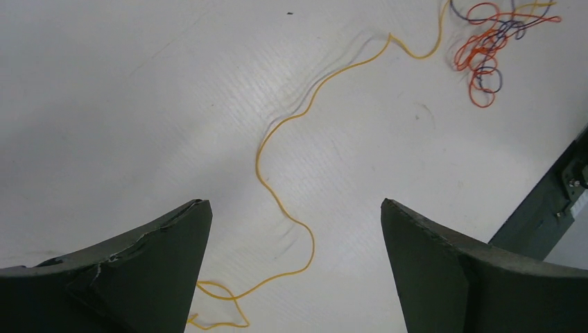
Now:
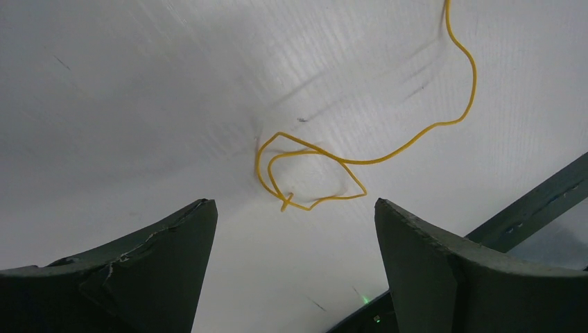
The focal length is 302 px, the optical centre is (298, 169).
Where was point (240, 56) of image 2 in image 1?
hidden
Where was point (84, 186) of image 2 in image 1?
out of view
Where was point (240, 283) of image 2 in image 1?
out of view
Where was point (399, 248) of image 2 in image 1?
on the gripper
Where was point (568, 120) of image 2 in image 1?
hidden
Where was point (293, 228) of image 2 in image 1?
out of view
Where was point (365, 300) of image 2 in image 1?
out of view
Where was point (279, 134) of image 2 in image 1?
hidden
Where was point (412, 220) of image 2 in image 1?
on the gripper
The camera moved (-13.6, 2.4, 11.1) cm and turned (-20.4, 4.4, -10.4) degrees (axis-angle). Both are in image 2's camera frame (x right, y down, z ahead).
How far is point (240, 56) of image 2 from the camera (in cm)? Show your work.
Match in image 1: hidden, so can't triangulate
Estimated depth ≈ 14.7 cm
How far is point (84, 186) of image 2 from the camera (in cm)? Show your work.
Match in image 1: out of view, so can't triangulate
Estimated depth ≈ 15.4 cm
